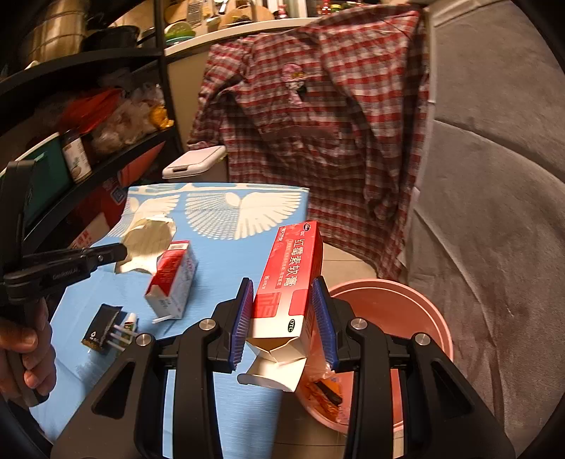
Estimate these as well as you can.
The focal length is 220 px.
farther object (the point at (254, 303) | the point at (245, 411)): the point at (245, 411)
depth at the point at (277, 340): 9.7 centimetres
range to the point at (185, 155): 77.2 centimetres
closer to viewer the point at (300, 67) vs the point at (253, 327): the point at (253, 327)
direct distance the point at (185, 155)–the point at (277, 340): 85.8 centimetres
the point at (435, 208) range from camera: 31.7 centimetres
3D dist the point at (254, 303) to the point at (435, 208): 35.9 centimetres
